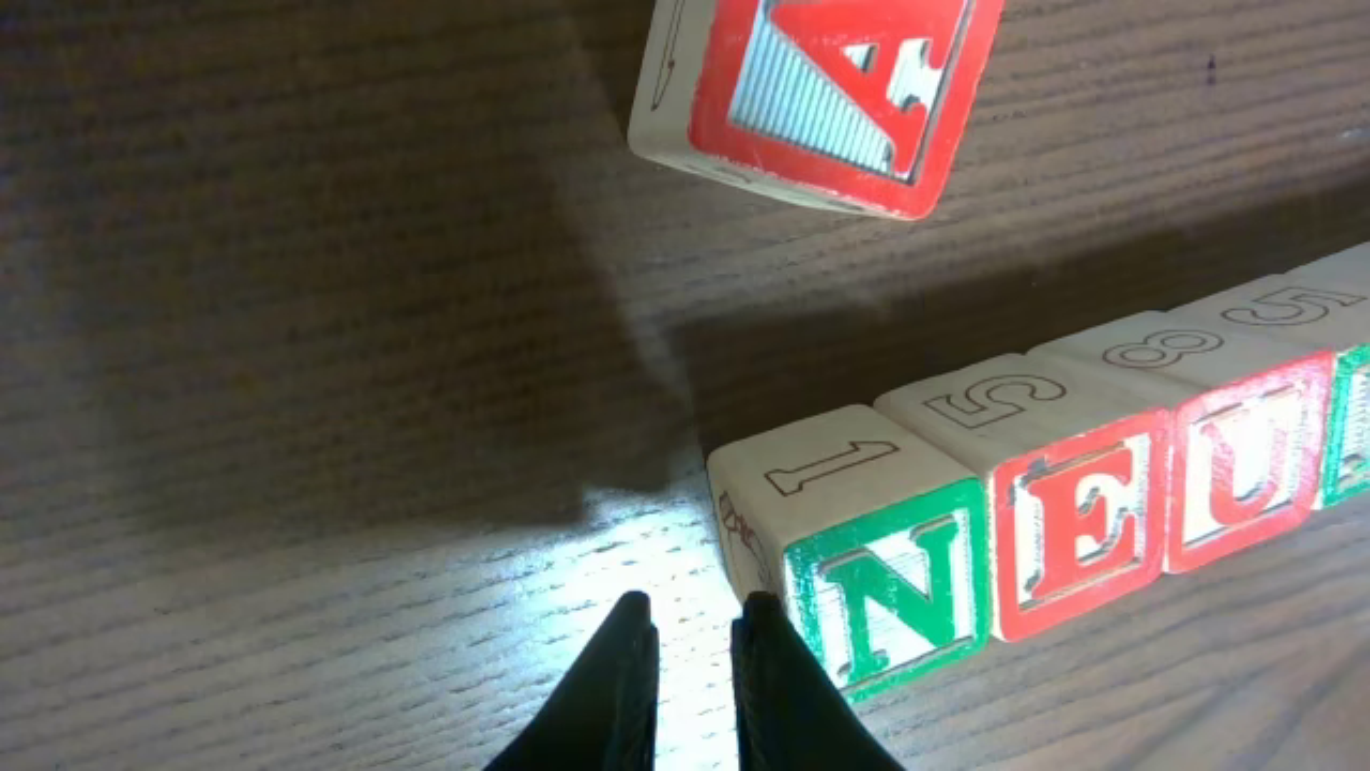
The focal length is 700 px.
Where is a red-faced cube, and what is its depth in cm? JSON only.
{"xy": [1062, 442], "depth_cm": 9.3}
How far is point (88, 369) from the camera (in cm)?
8.4
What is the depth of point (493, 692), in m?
0.11
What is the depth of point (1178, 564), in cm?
10.5
